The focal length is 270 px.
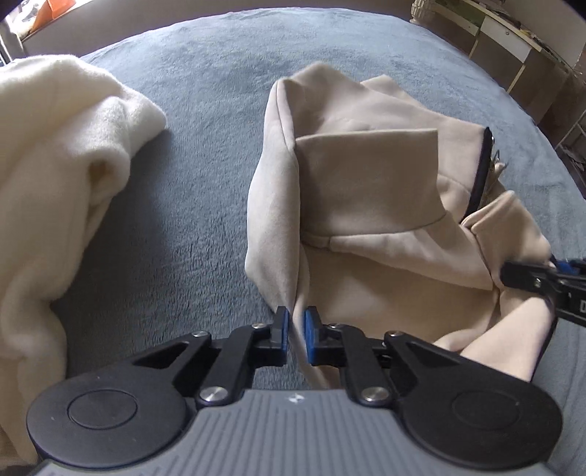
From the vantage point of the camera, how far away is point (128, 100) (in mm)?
245

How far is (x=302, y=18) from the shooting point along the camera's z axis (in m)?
0.503

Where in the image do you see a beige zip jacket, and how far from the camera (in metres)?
(366, 175), 0.153 metres

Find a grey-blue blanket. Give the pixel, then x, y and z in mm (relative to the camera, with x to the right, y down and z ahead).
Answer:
(201, 182), at (-92, -66, 257)

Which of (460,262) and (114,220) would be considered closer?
(460,262)

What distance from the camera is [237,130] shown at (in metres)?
0.294

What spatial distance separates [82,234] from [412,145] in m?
0.273

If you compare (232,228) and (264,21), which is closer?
(232,228)

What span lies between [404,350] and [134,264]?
222 mm

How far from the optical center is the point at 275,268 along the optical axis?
0.143 meters

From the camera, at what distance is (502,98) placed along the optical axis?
42.3 cm

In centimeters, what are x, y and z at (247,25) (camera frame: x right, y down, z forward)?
(-10.7, -51.6, 47.0)

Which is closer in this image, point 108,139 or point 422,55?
point 108,139

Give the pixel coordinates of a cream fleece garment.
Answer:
[55, 164]

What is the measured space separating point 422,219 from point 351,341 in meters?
0.105

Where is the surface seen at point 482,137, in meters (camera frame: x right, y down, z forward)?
(0.187, -0.110, 0.207)

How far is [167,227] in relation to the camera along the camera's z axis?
0.232 metres

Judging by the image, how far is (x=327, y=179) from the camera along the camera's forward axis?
156 mm

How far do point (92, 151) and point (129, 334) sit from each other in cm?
16.1

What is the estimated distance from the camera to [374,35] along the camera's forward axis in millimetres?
470
